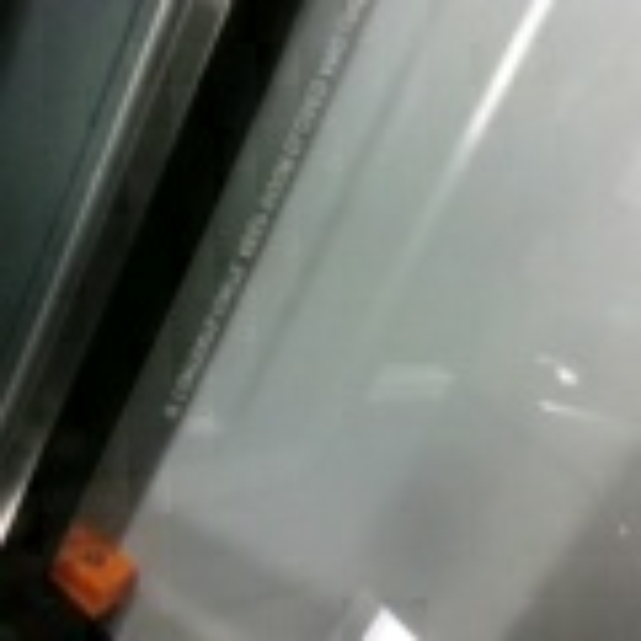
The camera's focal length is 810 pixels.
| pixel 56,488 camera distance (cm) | 24.2 |
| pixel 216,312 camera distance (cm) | 23.0 |
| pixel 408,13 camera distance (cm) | 20.3 |
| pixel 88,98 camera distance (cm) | 20.8 |
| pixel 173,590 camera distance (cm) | 24.5 |
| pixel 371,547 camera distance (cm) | 22.3 |
